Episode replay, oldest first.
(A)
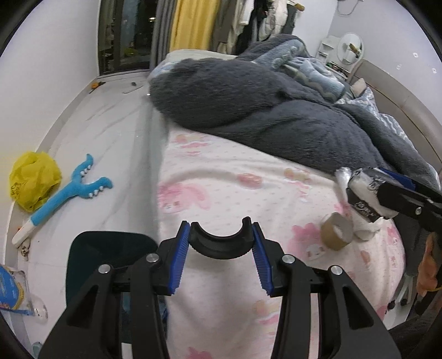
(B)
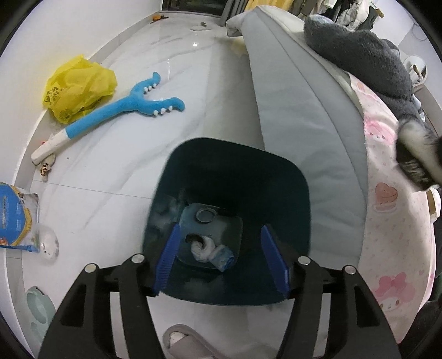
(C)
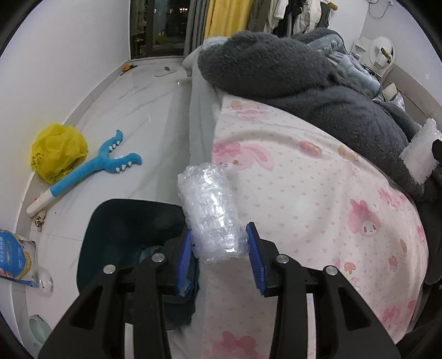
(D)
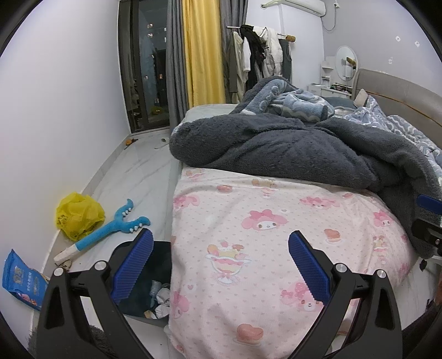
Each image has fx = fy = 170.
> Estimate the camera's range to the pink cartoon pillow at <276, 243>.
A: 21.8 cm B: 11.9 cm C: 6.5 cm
A
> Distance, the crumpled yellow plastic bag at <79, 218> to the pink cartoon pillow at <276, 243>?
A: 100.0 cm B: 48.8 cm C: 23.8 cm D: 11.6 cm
A
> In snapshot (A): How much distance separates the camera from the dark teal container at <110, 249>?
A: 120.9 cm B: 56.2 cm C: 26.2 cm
C
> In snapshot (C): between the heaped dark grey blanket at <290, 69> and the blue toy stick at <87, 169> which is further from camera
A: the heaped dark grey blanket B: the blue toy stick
B
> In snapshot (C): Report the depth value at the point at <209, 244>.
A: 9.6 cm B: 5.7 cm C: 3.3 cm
A
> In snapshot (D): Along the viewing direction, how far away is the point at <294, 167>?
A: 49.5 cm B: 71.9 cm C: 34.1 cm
C
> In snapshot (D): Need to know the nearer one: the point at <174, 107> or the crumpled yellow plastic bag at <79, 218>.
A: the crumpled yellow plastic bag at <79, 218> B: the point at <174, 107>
A
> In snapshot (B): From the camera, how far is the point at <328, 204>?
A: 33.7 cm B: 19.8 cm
B
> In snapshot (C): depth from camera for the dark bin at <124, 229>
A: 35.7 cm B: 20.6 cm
A
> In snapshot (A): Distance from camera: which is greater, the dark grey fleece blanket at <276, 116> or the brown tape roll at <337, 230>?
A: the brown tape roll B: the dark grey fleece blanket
B
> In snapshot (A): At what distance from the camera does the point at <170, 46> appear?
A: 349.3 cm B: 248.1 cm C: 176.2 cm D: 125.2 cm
D
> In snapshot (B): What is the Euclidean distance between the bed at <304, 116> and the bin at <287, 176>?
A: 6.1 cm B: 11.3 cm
B
